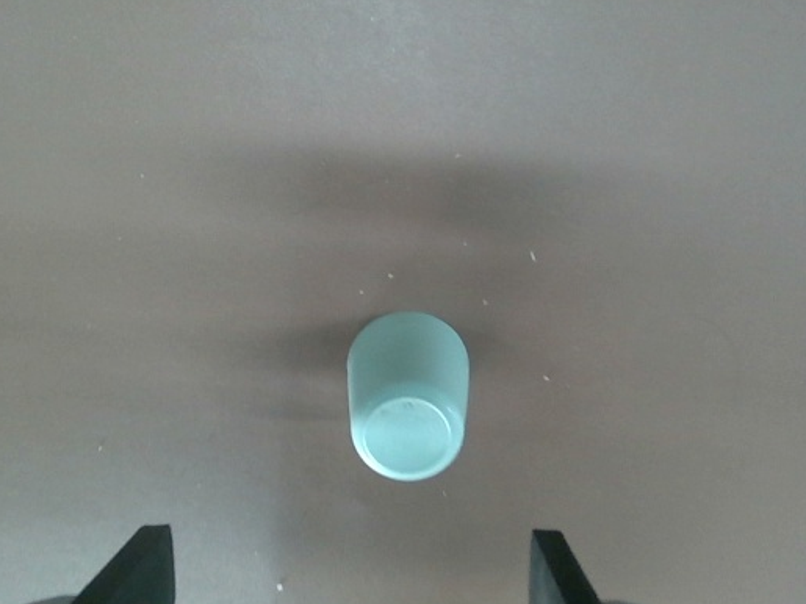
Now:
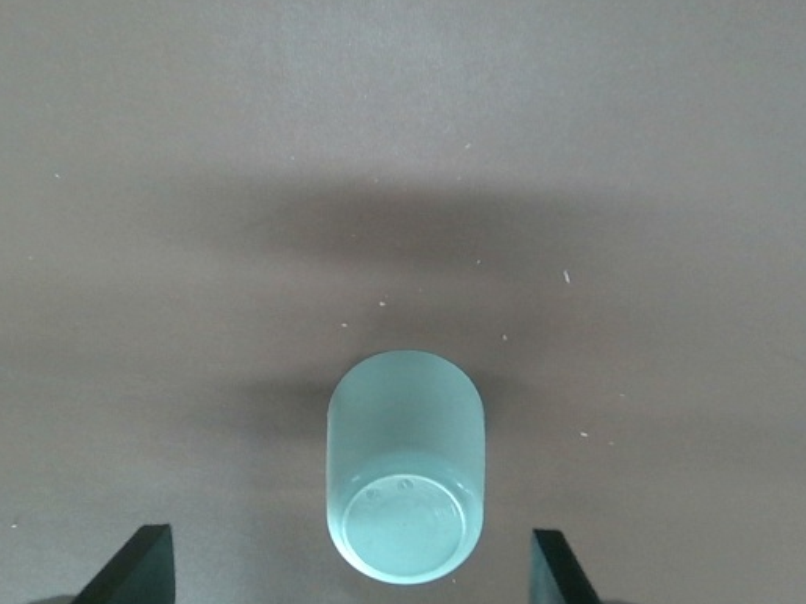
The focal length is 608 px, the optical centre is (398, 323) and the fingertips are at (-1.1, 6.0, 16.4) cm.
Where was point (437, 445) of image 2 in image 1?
[431, 379]
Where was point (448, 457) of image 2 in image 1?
[439, 387]
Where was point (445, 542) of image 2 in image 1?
[436, 447]
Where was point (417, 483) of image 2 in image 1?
[416, 405]
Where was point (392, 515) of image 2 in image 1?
[398, 427]
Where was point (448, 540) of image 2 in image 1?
[438, 446]
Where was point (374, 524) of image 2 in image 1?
[385, 434]
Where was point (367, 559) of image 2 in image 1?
[379, 459]
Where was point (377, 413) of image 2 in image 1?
[387, 358]
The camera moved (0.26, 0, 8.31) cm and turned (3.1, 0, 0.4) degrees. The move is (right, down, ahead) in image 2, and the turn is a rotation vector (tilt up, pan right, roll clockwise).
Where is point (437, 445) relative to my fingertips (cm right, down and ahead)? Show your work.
Same point in image 1: (431, 379)
Lens distortion: small
Corrected for the turn = (431, 379) rotated by (-3.1, 0, -0.4) degrees = (432, 412)
Disparity in y = 412 - 445 = -33 px
Pixels from centre = 412 - 323 = 89 px
Depth = (focal length * move down - pixels from centre * move ahead) / disparity = (608 * 0 - 89 * 8.31) / (-33) = (0 - 739.59) / (-33) = -739.59 / (-33) = 22.4 cm
Right of the camera = (x - centre x) * depth / focal length = (437 - 398) * 22.4 / 608 = 1.4 cm
Down from the camera = (y - centre y) * depth / focal length = (445 - 323) * 22.4 / 608 = 4.5 cm
Offset = (right, down, depth) - fingertips = (1.4, 4.5, 22.4) - (-1.1, 6.0, 16.4) = (2.5, -1.5, 6.0) cm
Between the fingers? no
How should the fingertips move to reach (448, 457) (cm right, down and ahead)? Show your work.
Same point in image 1: (439, 387)
Lens distortion: small
Corrected for the turn = (439, 387) rotated by (-3.1, 0, -0.4) degrees = (440, 420)
Disparity in y = 420 - 457 = -37 px
Pixels from centre = 420 - 323 = 97 px
Depth = (focal length * move down - pixels from centre * move ahead) / disparity = (608 * 0 - 97 * 8.31) / (-37) = (0 - 806.07) / (-37) = -806.07 / (-37) = 21.8 cm
Right of the camera = (x - centre x) * depth / focal length = (448 - 398) * 21.8 / 608 = 1.8 cm
Down from the camera = (y - centre y) * depth / focal length = (457 - 323) * 21.8 / 608 = 4.8 cm
Offset = (right, down, depth) - fingertips = (1.8, 4.8, 21.8) - (-1.1, 6.0, 16.4) = (2.9, -1.2, 5.4) cm
Between the fingers? no
